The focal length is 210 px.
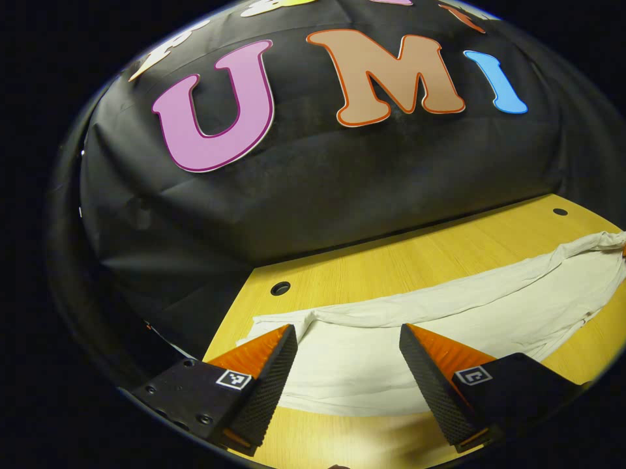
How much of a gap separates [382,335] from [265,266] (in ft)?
1.45

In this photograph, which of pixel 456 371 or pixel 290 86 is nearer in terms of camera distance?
pixel 456 371

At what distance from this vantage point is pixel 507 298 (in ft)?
0.65

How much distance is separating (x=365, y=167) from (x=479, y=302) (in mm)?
344

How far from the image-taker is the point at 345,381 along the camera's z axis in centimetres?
20.0

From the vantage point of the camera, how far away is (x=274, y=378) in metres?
0.09

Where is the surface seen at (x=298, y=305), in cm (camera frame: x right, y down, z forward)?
(-3.5, 16.5, 41.1)

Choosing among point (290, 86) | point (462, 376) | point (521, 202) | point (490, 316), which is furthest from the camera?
point (521, 202)

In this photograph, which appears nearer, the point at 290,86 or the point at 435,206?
the point at 290,86

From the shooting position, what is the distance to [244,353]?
98 millimetres

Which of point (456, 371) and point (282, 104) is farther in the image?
point (282, 104)

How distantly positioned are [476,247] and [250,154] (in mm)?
517

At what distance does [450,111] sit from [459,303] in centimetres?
42.7

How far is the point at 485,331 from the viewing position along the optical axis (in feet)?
0.57

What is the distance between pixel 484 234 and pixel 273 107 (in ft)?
1.83

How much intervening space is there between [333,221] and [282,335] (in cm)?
36.1

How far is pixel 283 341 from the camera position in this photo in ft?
0.38

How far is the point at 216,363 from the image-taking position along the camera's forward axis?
83mm

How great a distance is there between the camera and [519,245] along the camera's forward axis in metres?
0.29

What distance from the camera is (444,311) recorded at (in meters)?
0.24

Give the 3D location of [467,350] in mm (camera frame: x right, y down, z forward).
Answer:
(82, 75, 75)

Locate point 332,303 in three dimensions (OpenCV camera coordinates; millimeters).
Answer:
(33, 150, 376)

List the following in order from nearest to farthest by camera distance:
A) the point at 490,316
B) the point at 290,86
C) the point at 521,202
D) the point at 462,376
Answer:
the point at 462,376
the point at 490,316
the point at 290,86
the point at 521,202
